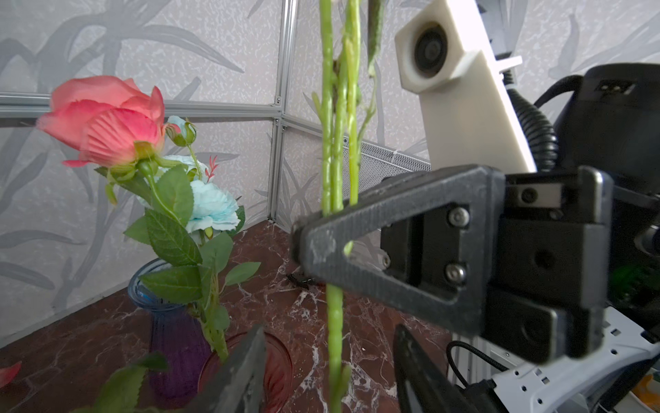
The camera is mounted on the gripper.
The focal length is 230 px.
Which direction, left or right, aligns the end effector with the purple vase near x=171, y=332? left
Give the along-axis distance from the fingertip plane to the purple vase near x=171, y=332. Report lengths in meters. 0.169 m
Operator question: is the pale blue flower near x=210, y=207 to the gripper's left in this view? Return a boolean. true
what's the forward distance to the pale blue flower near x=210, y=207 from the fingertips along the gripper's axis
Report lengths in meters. 0.137 m
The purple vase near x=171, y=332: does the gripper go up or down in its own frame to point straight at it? down
